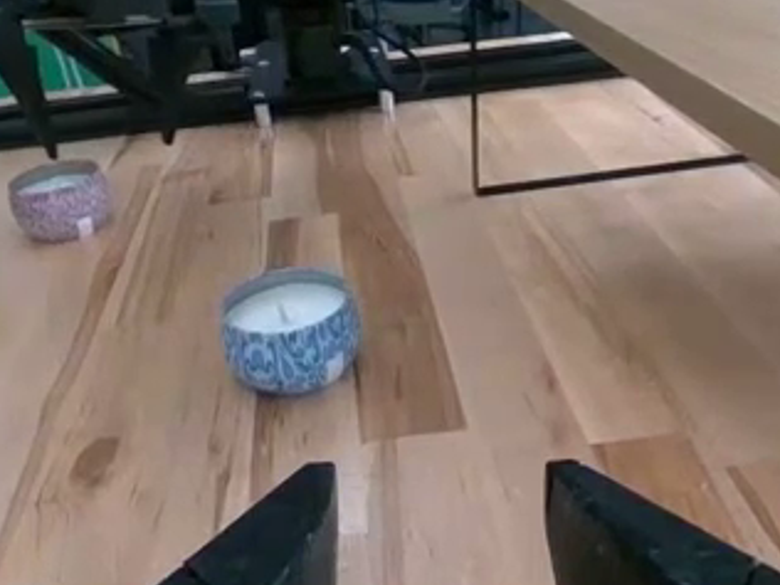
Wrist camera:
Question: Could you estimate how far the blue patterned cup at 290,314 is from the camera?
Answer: 14.1 in from the camera.

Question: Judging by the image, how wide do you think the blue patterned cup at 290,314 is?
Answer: I'd put it at 2.3 in.

